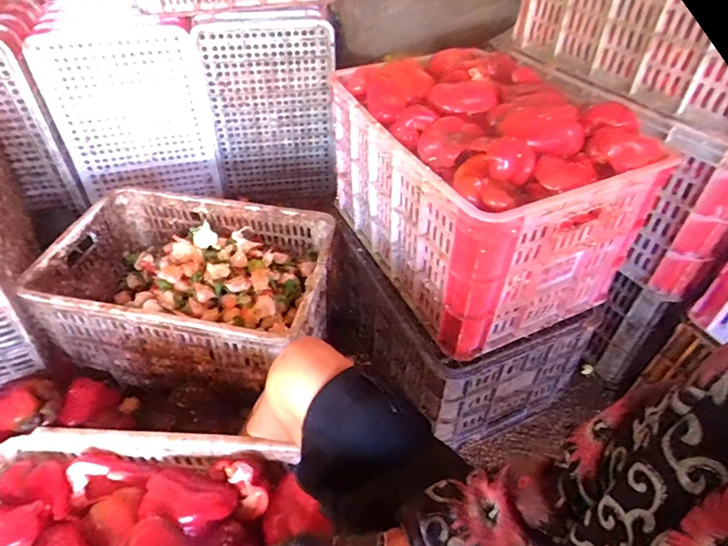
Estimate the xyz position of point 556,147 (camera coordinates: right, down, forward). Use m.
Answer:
(0.256, -0.167, 0.618)

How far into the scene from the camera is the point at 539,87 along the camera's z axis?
2.264ft

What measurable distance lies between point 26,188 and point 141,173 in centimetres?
28.4

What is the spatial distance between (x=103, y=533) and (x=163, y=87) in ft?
3.244

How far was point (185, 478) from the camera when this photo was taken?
0.624 metres

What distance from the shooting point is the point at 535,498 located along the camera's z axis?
390mm

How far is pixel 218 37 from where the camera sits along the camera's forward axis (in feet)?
3.632

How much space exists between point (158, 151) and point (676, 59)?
117.4cm

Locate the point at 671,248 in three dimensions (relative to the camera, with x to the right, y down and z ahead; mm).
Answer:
(485, -38, 734)

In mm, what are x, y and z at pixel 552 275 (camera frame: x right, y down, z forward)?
(287, 3, 707)

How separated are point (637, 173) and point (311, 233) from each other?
65.2cm

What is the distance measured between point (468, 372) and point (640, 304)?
0.380m

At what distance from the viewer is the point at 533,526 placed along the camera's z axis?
38.6 cm

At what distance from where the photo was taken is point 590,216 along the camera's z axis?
0.623m

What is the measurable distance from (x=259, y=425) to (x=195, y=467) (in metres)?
0.120

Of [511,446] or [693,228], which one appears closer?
[693,228]

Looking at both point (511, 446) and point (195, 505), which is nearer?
point (195, 505)

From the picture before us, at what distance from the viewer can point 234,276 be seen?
99.3 centimetres

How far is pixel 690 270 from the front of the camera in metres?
0.779

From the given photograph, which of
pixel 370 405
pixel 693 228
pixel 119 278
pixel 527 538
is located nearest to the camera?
pixel 527 538

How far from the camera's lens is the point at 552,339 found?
30.81 inches

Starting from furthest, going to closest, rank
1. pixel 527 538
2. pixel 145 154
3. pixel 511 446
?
pixel 145 154, pixel 511 446, pixel 527 538
